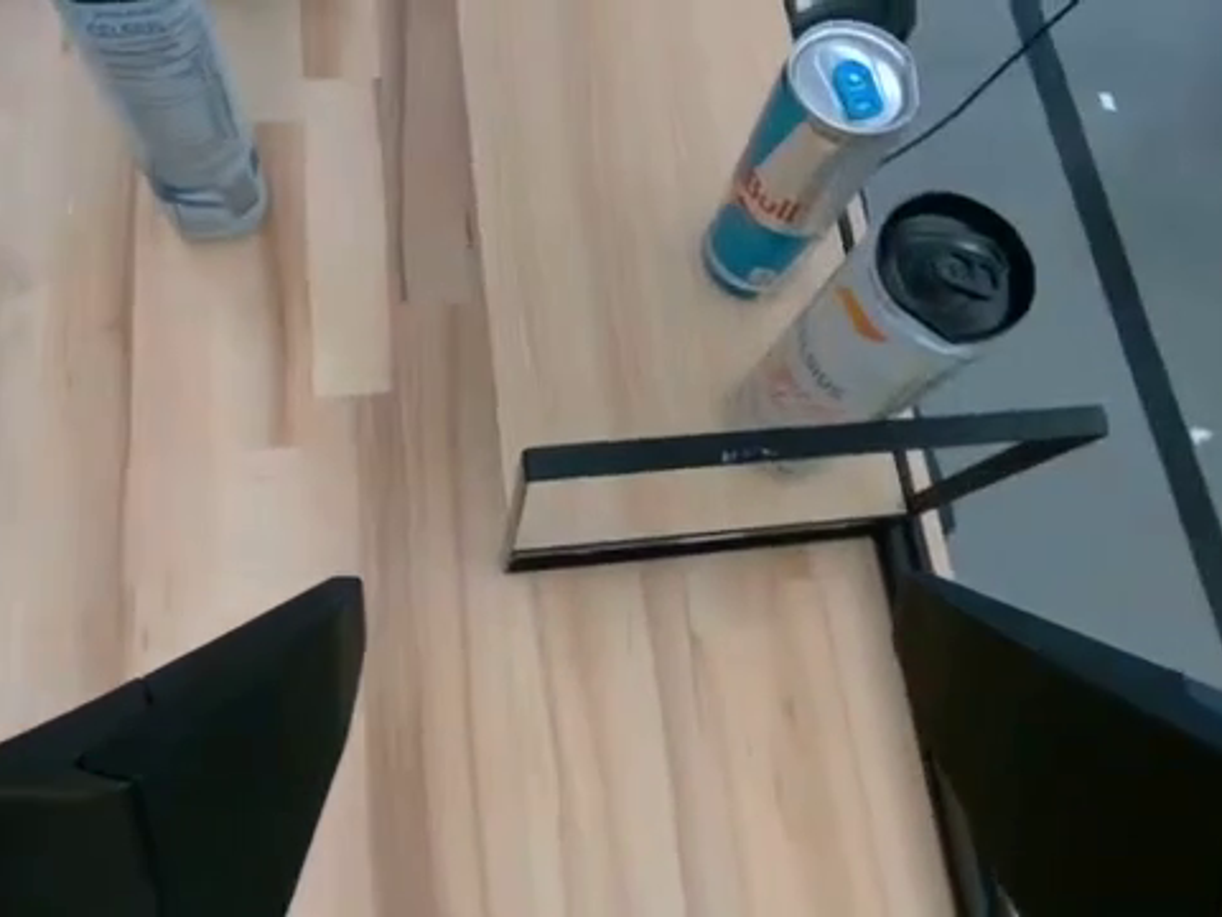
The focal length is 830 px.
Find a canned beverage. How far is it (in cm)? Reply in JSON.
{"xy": [841, 103], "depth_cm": 31.0}
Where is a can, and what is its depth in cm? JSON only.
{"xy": [202, 154], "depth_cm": 39.3}
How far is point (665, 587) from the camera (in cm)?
43.2
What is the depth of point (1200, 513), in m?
1.414
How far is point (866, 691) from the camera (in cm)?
42.8
